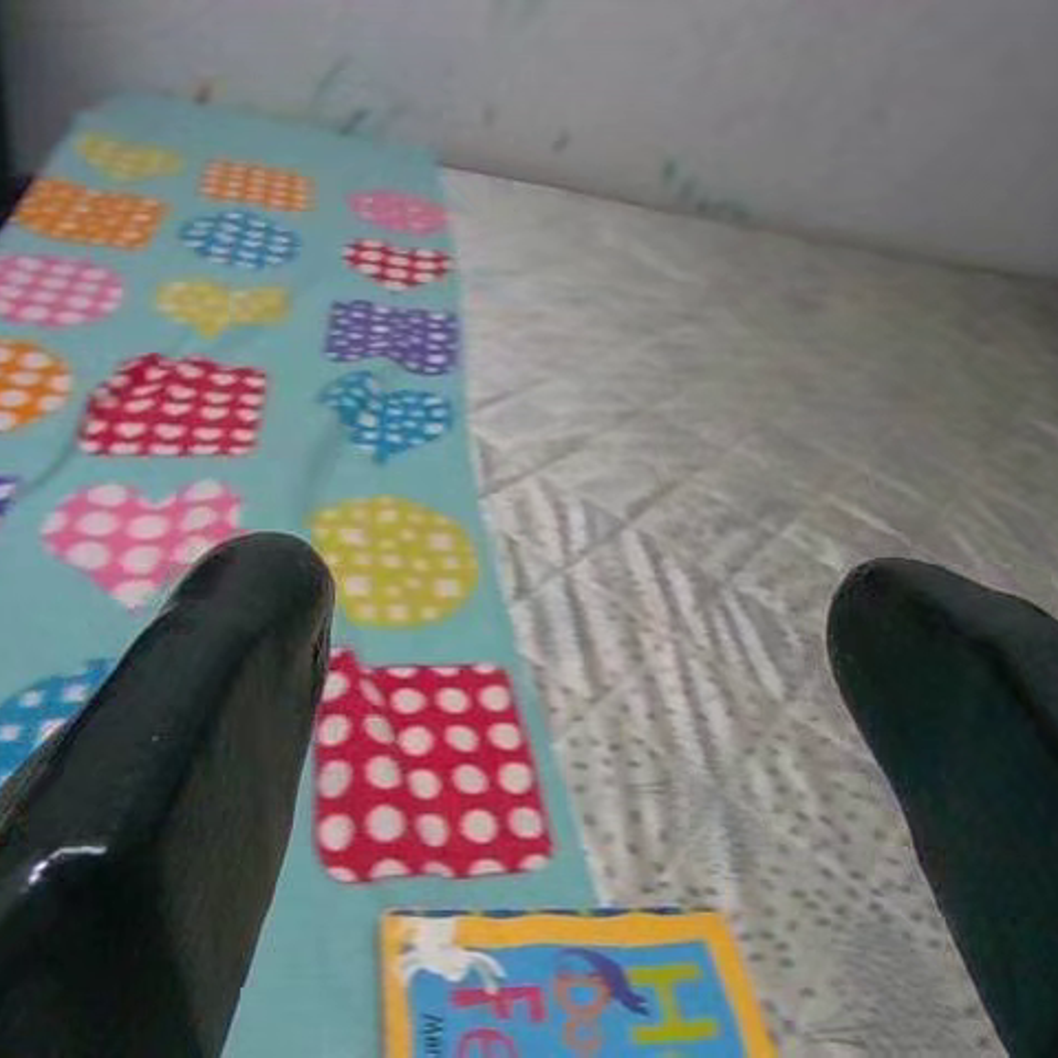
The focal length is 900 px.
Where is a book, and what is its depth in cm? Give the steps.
Pixel: (578, 986)
Endpoints: (382, 985), (750, 985)
Size in pixels = 750 - 382 = 368 px
Actual size ~ 18.6 cm
Depth = focal length * actual size / size in pixels = 900 * 18.6 / 368 = 45.5 cm
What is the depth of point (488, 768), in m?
0.53
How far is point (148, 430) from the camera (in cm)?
69.1
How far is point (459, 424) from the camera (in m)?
0.81
